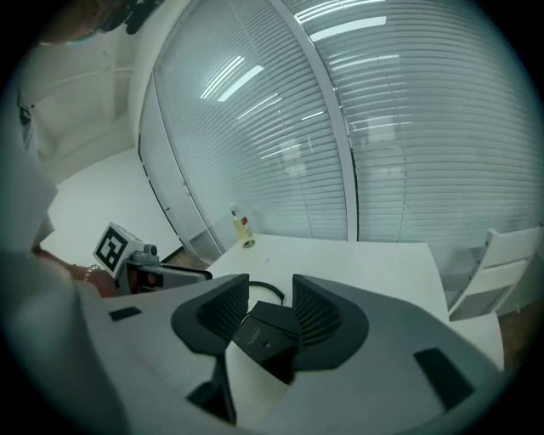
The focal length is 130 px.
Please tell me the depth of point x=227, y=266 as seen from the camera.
503 millimeters
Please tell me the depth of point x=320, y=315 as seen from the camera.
63 millimeters
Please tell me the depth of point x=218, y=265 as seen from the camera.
526 millimeters
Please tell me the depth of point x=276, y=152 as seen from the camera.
447 millimeters
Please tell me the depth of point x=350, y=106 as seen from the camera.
254 millimeters
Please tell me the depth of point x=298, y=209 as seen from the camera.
521 millimeters
